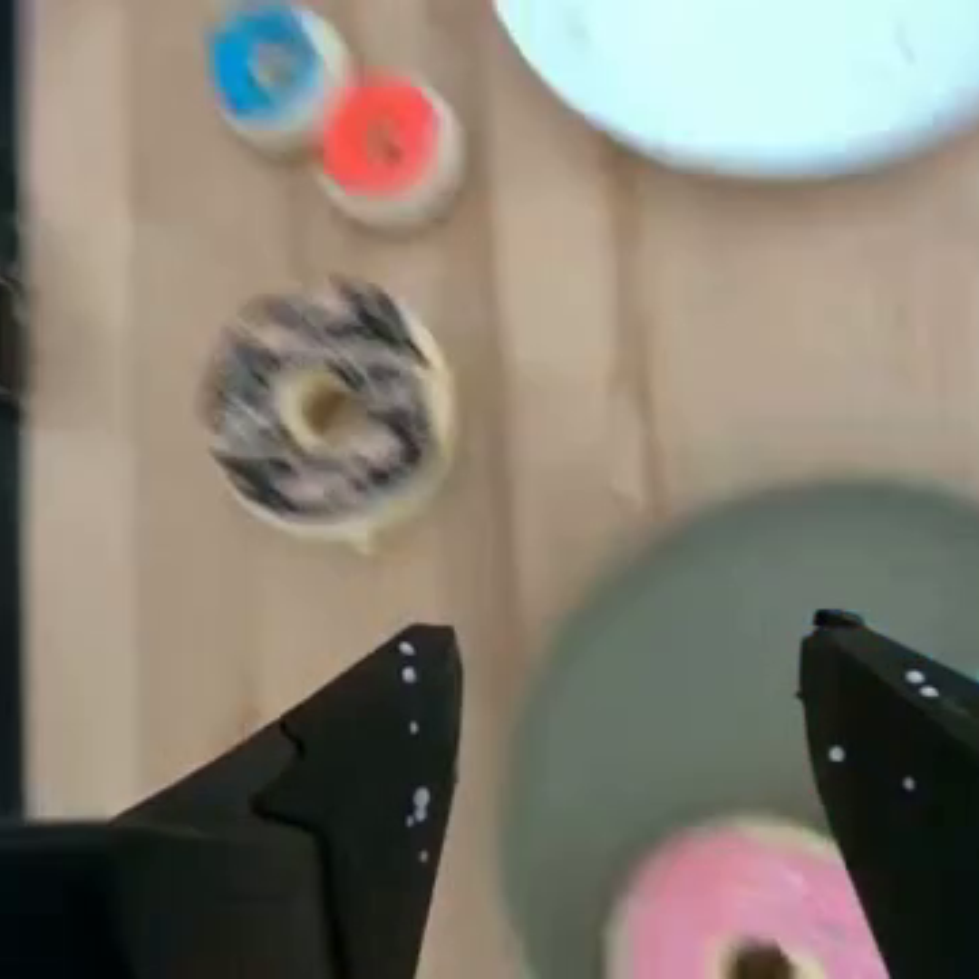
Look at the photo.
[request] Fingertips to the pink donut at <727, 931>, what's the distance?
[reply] 6.4 inches
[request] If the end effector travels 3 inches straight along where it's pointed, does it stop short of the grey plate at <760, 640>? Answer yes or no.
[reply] yes
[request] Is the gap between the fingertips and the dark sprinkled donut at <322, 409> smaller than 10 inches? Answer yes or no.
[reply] yes
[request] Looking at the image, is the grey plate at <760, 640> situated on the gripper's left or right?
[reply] right
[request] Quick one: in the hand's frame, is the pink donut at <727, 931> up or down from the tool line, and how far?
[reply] 5.4 inches down
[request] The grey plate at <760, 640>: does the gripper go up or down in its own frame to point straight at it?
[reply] down
